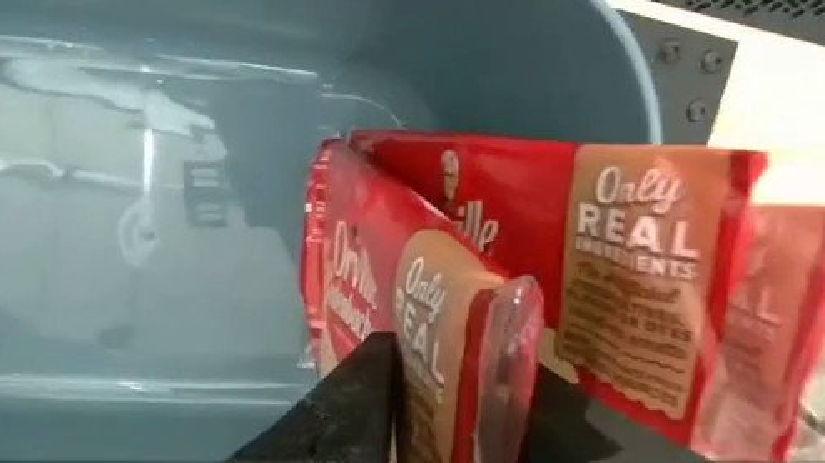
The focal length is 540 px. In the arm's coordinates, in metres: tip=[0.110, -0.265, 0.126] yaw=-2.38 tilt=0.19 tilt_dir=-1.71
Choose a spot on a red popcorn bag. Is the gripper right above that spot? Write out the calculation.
Red popcorn bag: pixel (446, 371)
Where the gripper would land: (425, 351)
Error right in the image ≈ -0.004 m
Error up in the image ≈ 0.010 m, after correcting for the viewing angle (in raw pixels, the point is below the landing spot)
Image right, in the arm's axes = (cos(yaw), sin(yaw)) = (cos(-2.38), sin(-2.38)) = (-0.724, -0.690)
Image up, in the arm's axes = (-sin(yaw), cos(yaw)) = (0.690, -0.724)
Move = error right × image right + error up × image up = -0.004 × (-0.724, -0.690) + 0.010 × (0.690, -0.724) = (0.010, -0.004) m
Goal = tip + move = (0.110, -0.265) + (0.010, -0.004) = (0.120, -0.269) m
Distance to move = √(0.010² + (-0.004)²) = 0.011 m
Lined up (within 0.02 m)? 0.011 < 0.02, so yes
